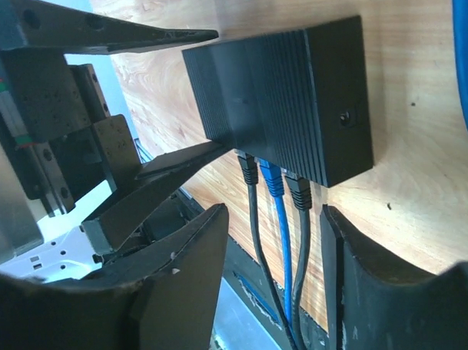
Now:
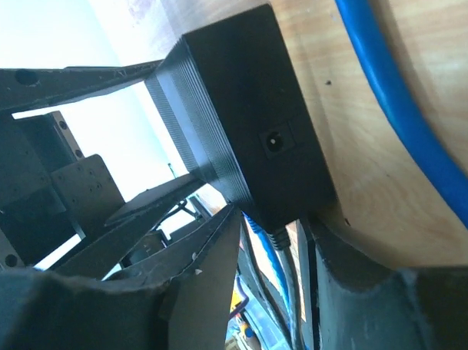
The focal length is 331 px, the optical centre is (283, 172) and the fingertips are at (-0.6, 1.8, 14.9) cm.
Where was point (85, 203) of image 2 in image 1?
[116, 158]
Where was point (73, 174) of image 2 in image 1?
[107, 129]
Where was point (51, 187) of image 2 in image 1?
[91, 136]
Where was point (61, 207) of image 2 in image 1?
[98, 157]
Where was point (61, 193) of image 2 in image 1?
[100, 144]
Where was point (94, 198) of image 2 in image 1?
[122, 155]
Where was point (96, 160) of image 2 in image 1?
[121, 120]
